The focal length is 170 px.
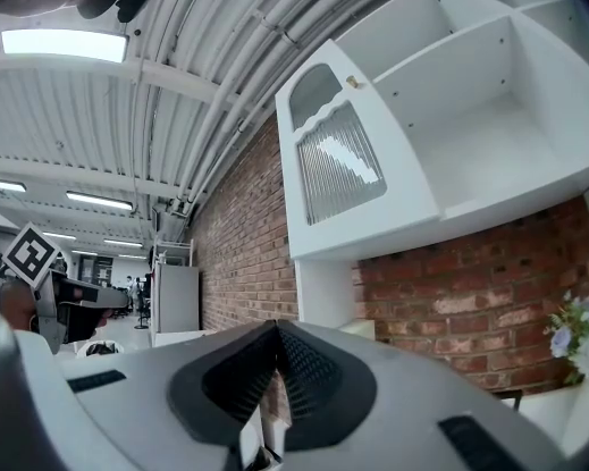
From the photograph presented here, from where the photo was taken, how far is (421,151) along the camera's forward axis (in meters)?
0.42

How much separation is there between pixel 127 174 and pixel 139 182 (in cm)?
24.1

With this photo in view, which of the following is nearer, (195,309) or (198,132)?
(198,132)

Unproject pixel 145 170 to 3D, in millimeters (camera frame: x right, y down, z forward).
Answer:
(-2332, -1048, 2046)

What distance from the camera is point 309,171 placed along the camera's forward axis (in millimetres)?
406

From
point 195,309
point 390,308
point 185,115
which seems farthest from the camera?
point 195,309

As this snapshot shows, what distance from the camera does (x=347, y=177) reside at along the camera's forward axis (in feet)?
1.06

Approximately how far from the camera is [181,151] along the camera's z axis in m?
1.95

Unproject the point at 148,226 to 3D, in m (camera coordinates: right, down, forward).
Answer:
(-3.623, -0.234, 3.387)

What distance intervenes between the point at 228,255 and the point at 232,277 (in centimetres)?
22.2

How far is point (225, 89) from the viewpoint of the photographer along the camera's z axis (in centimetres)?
98.0

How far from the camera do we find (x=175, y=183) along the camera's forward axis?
257.1 centimetres

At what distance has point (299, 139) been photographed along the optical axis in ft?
1.44

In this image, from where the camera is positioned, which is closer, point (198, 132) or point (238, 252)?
point (238, 252)

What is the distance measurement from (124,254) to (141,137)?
393.8cm

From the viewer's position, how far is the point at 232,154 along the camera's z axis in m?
1.83

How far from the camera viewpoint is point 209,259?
201.0cm

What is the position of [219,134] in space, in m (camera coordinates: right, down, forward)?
(-0.693, -0.969, 1.398)

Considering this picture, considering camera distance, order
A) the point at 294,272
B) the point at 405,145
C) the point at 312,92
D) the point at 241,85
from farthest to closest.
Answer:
1. the point at 241,85
2. the point at 294,272
3. the point at 312,92
4. the point at 405,145

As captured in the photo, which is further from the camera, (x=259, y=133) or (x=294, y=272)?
(x=259, y=133)

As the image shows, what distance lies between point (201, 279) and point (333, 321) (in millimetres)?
2350

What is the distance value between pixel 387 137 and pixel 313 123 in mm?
217

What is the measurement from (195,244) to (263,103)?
2.53 metres
